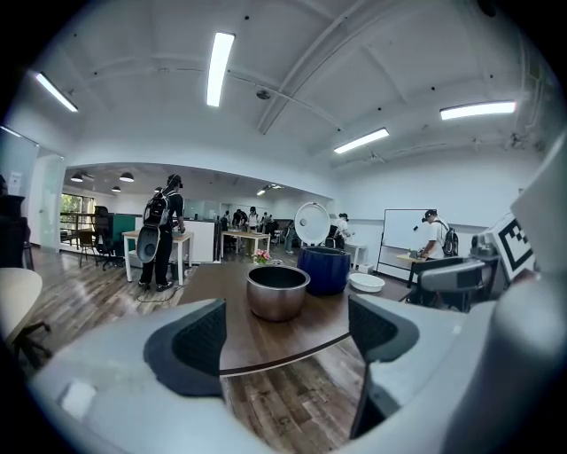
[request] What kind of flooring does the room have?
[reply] Wood-look planks
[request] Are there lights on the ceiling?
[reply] Yes, several are lit.
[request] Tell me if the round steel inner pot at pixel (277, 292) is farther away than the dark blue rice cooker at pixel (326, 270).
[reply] no
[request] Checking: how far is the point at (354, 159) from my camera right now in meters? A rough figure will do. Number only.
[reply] 3.3
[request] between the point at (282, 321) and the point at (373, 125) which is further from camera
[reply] point at (373, 125)
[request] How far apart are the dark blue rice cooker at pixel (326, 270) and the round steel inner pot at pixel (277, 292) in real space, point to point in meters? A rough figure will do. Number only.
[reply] 0.3
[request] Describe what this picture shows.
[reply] A wide-angle view past a gripper's jaws shows a metal pot, a dark blue cooker with its lid open and a white dish on a brown table, with people standing at other tables in a large room.
